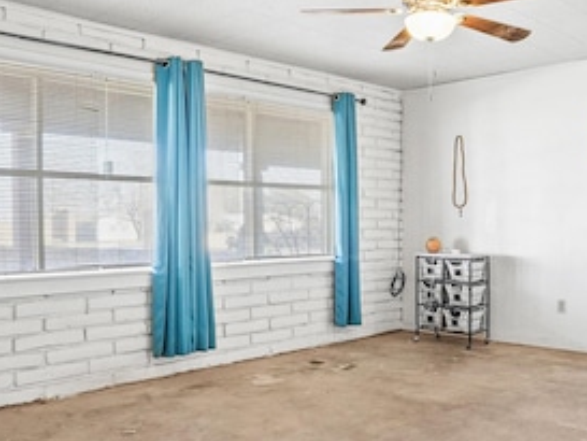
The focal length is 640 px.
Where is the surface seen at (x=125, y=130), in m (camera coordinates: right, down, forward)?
(-1.28, -0.69, 5.10)

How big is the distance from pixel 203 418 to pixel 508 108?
4411 millimetres

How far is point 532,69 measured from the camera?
6.31 meters

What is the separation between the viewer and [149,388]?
4859 millimetres

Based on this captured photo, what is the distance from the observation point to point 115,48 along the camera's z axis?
199 inches

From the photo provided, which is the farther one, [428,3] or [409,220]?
[409,220]

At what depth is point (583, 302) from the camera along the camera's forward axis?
5.92m

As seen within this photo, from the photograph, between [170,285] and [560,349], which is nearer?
[170,285]

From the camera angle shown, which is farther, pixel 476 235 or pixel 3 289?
pixel 476 235

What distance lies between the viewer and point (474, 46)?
18.0ft

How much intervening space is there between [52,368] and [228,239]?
73.7 inches

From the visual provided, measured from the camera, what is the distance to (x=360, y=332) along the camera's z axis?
22.5 feet

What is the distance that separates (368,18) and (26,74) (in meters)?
2.44

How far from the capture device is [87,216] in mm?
4878

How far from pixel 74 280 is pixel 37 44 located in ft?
5.48

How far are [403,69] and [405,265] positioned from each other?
7.47 feet

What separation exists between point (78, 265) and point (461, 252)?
388 cm

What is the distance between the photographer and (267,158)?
616 centimetres

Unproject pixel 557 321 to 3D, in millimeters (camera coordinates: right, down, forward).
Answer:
(2592, 992, 6082)

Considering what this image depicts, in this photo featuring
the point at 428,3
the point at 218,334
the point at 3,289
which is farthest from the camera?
the point at 218,334

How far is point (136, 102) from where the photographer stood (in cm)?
518

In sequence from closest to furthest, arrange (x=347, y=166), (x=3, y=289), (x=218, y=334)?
1. (x=3, y=289)
2. (x=218, y=334)
3. (x=347, y=166)

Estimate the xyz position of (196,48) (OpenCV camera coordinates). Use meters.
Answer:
(-0.80, -1.44, 5.55)
